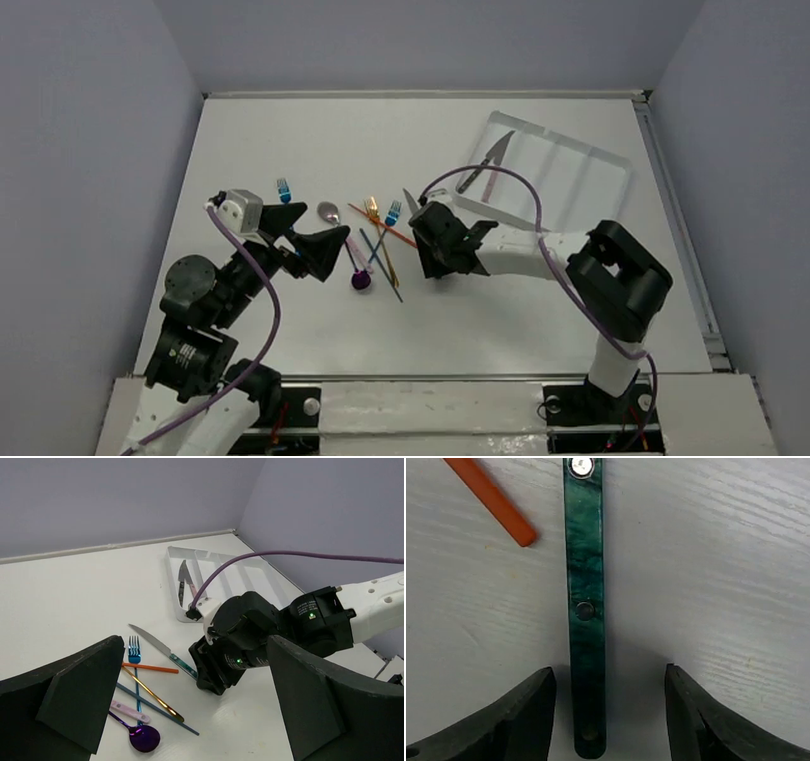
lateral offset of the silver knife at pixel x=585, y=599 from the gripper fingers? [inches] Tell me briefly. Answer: It comes to 0.3 inches to the left.
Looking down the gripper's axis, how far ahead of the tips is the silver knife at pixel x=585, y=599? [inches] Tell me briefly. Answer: Roughly 0.5 inches.
